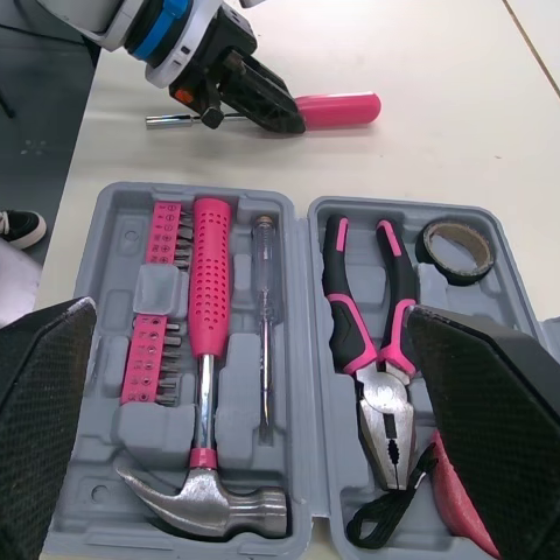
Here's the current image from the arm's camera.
Question: will need to grip the perforated pink handle near (211, 215), how wide is it
(in m) Use a full sentence.
Answer: The real width of the perforated pink handle near (211, 215) is roughly 0.021 m.

Question: How far back from the lens is the perforated pink handle near (211, 215) in m? Use a full sentence.
Answer: The perforated pink handle near (211, 215) appears at a camera distance of 0.270 m.

